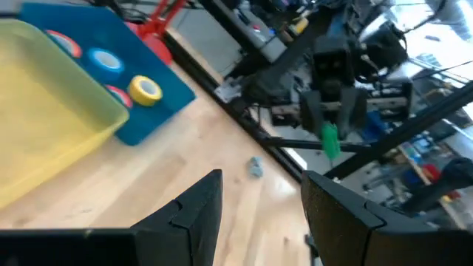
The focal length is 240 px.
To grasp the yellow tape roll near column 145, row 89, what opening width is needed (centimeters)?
Approx. 6.1 cm.

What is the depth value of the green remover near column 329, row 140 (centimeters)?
Approx. 26.1 cm.

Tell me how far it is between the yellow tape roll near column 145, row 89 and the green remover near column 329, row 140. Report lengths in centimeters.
Approx. 36.7 cm.

